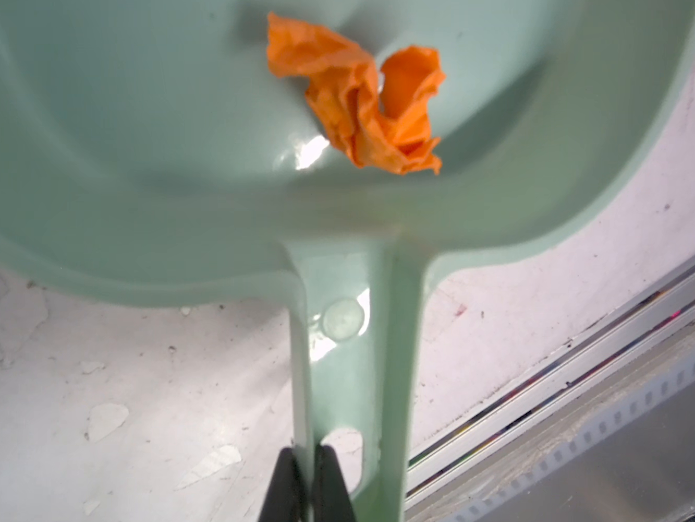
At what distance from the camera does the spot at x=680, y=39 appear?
3.1 in
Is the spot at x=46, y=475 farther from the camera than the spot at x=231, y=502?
no
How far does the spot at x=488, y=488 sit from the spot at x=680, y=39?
9.4 in
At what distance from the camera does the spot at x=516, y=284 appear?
5.6 in
